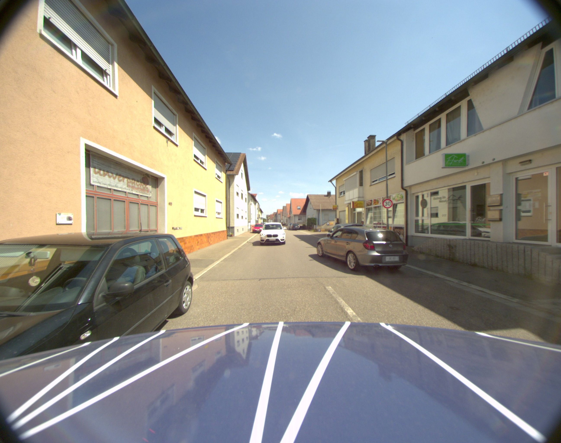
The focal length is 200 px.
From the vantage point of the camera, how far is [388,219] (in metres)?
16.0

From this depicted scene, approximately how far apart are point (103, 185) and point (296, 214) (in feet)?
175

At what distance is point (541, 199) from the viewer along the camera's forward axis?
6715 mm

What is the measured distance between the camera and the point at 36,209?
350cm

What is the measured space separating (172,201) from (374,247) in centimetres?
780

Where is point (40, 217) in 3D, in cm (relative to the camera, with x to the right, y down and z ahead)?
(-435, -11, 355)

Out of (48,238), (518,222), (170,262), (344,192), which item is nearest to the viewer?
(170,262)

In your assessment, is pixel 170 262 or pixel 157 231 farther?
pixel 157 231

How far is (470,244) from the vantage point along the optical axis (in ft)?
24.8

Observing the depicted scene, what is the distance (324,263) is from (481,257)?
5075 mm

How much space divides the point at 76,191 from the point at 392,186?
47.9 feet

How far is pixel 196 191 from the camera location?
1081 centimetres

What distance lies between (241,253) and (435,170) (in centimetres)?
1041

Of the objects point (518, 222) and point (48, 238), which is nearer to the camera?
point (48, 238)

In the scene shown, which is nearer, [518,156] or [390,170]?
[518,156]

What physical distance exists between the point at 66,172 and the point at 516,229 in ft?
40.7

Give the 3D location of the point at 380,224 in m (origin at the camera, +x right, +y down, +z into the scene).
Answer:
(8.39, 0.05, 16.72)

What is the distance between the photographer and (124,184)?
5904 mm

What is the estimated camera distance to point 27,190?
11.0 feet

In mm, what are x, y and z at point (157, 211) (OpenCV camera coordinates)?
(-4772, -452, 7554)

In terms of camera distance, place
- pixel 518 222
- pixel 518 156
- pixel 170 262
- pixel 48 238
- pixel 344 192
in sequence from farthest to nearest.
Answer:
pixel 344 192
pixel 518 222
pixel 518 156
pixel 48 238
pixel 170 262

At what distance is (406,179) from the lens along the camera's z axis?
11.1m

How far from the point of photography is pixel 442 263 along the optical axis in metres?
7.85
